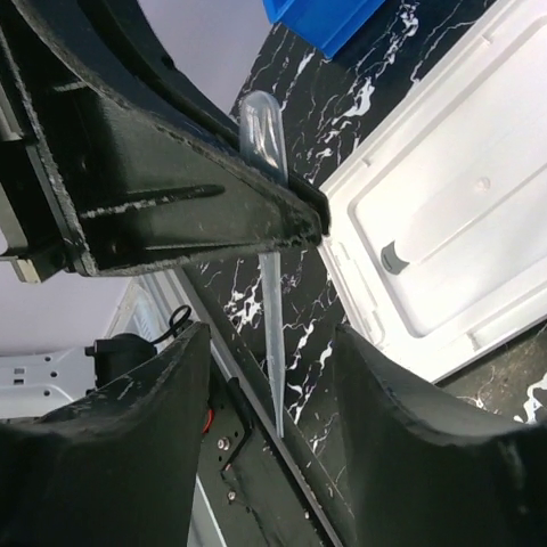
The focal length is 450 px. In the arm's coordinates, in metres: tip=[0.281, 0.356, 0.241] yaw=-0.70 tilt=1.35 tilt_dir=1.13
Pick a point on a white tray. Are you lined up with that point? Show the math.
White tray: pixel (495, 177)
Where the gripper would land if lowered vertically: (531, 387)
Error right in the picture ≈ 0.008 m, ignoring height (the point only appears left of the landing spot because of the viewpoint)
Error up in the picture ≈ 0.150 m
Picture right, in the arm's axes = (cos(yaw), sin(yaw)) = (cos(-0.70), sin(-0.70)) = (0.765, -0.644)
Picture up, in the arm's axes = (-sin(yaw), cos(yaw)) = (0.644, 0.765)
Move = error right * picture right + error up * picture up = 0.008 * (0.765, -0.644) + 0.150 * (0.644, 0.765) = (0.103, 0.110) m
Target = tip + move = (0.281, 0.356) + (0.103, 0.110) = (0.384, 0.466) m
Distance to move = sqrt(0.103^2 + 0.110^2) = 0.151 m
Lined up (within 0.02 m)? 0.151 >= 0.02, so no
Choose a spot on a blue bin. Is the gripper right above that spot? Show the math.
Blue bin: pixel (325, 23)
Where the gripper would land if lowered vertically: (531, 387)
Error right in the picture ≈ -0.105 m
Error up in the picture ≈ 0.369 m
Picture right, in the arm's axes = (cos(yaw), sin(yaw)) = (cos(-0.70), sin(-0.70)) = (0.765, -0.644)
Picture up, in the arm's axes = (-sin(yaw), cos(yaw)) = (0.644, 0.765)
Move = error right * picture right + error up * picture up = -0.105 * (0.765, -0.644) + 0.369 * (0.644, 0.765) = (0.157, 0.350) m
Target = tip + move = (0.281, 0.356) + (0.157, 0.350) = (0.438, 0.706) m
Distance to move = sqrt(0.157^2 + 0.350^2) = 0.384 m
Lined up (within 0.02 m)? 0.384 >= 0.02, so no
